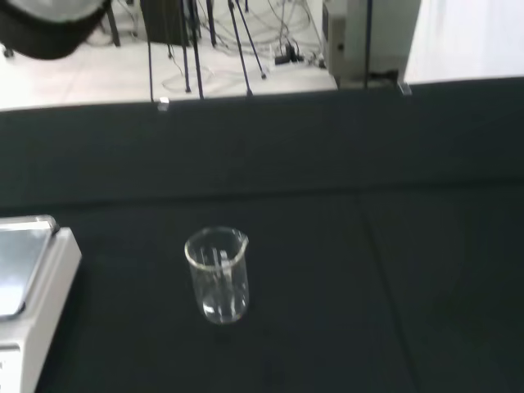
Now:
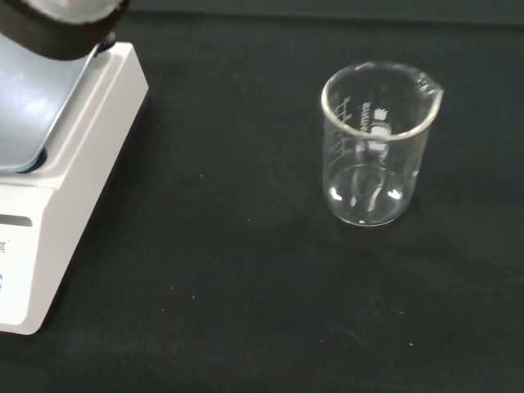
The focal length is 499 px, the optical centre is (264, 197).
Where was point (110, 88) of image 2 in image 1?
[58, 259]
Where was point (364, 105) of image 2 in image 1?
[213, 249]
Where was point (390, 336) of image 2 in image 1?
[239, 380]
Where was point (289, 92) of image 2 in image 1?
[175, 245]
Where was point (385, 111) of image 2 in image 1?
[225, 251]
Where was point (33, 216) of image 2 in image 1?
[20, 343]
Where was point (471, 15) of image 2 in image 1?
[283, 185]
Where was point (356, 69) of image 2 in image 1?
[203, 232]
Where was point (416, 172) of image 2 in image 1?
[244, 284]
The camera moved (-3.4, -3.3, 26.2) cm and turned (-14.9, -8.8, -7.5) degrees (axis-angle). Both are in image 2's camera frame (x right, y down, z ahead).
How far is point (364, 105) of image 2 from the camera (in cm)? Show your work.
In image 1: (213, 249)
Lens distortion: small
With the camera's turn undone = (213, 249) rotated by (14.9, 8.8, 7.5) degrees = (292, 116)
Disparity in x = 292 − 364 = -72 px
Pixels from centre = 292 − 264 = 28 px
Depth = (focal length × move right − pixels from centre × move ahead) / disparity = (499 × (-3.4) − 28 × 26.2) / (-72) = (-1696.6 − 733.6) / (-72) = -2430.2 / (-72) = 33.8 cm
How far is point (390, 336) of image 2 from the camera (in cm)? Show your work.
In image 1: (239, 380)
Lens distortion: small
With the camera's turn undone = (239, 380) rotated by (14.9, 8.8, 7.5) degrees = (301, 243)
Disparity in y = 243 − 336 = -93 px
Pixels from centre = 243 − 197 = 46 px
Depth = (focal length × move down − pixels from centre × move ahead) / disparity = (499 × (-3.3) − 46 × 26.2) / (-93) = (-1646.7 − 1205.2) / (-93) = -2851.9 / (-93) = 30.7 cm
